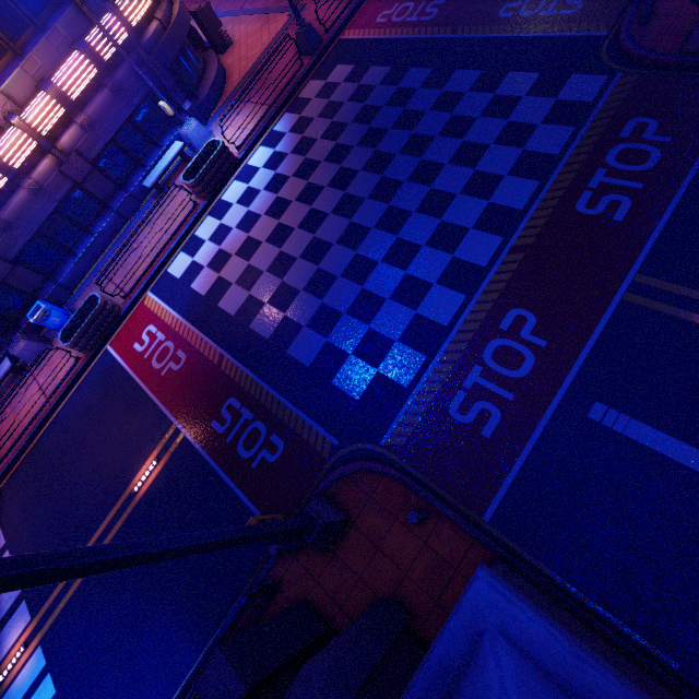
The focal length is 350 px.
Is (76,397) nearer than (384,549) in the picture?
No

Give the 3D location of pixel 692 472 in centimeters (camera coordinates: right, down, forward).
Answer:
(589, 211, 600)

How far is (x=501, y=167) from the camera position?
9648 millimetres

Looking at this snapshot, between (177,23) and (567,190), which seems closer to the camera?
(567,190)

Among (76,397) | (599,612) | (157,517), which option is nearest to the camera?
(599,612)

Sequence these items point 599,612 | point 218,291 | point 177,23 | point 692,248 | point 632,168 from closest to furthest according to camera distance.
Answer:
point 599,612 → point 692,248 → point 632,168 → point 218,291 → point 177,23

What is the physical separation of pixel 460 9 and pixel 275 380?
14.9m

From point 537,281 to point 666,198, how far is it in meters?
3.18

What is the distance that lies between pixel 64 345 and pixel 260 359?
8.19 metres

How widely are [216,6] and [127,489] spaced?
1081 inches

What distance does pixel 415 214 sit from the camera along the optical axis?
10.2 meters

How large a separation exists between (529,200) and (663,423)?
5897 millimetres

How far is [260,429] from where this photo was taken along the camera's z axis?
961cm

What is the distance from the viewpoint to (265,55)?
16672 mm

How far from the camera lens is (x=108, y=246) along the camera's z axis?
15.9 m

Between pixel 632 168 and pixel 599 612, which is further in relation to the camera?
pixel 632 168

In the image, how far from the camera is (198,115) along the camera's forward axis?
16016mm

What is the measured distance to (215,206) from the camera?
14180 mm

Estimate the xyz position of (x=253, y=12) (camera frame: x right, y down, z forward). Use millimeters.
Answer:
(-5170, -18227, 18906)

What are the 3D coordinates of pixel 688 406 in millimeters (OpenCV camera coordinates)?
(6136, 1038, 6324)

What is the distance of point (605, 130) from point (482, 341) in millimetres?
6384

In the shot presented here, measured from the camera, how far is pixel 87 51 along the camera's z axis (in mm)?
12086

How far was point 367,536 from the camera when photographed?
742 centimetres
